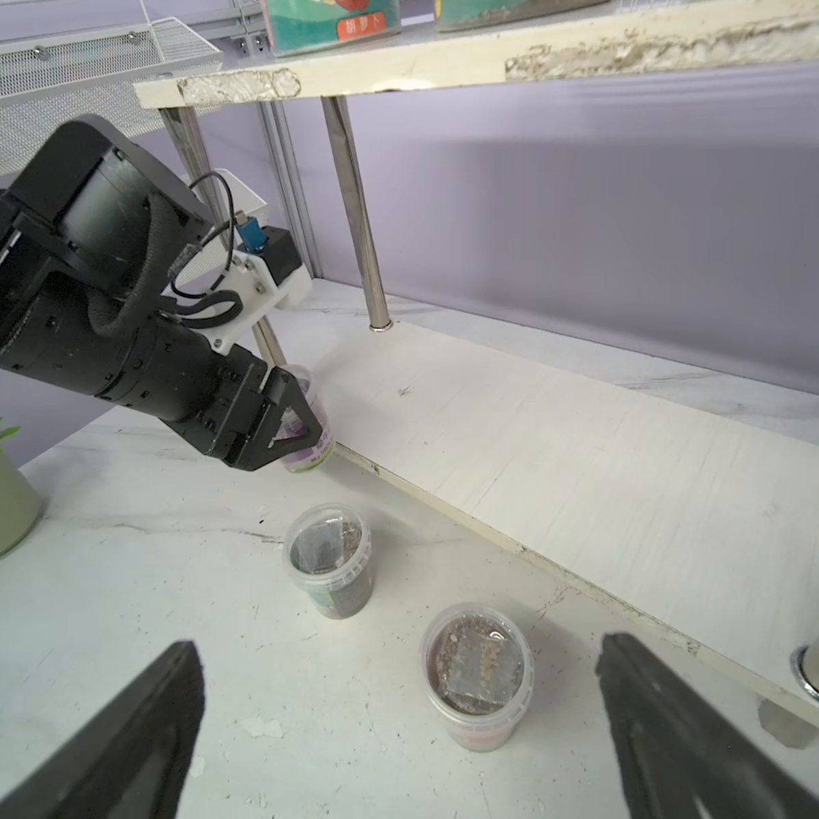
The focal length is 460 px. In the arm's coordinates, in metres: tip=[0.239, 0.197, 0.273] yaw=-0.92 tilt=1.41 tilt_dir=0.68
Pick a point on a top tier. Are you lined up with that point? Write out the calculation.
Top tier: at (459, 67)
Going straight down, the gripper lands: below the image
Offset right in the image: about 0.035 m
Offset up in the image: about 0.160 m
Image right, in the arm's axes = (cos(yaw), sin(yaw)) = (cos(-0.92), sin(-0.92)) = (0.606, -0.796)
Image up, in the arm's axes = (-sin(yaw), cos(yaw)) = (0.796, 0.606)
Move = offset right * image right + offset up * image up = 0.035 * (0.606, -0.796) + 0.160 * (0.796, 0.606) = (0.149, 0.069) m
Goal = tip + move = (0.239, 0.197) + (0.149, 0.069) = (0.388, 0.266) m
Distance to move = sqrt(0.149^2 + 0.069^2) = 0.164 m
Lined up (within 0.02 m)? 0.164 >= 0.02, so no
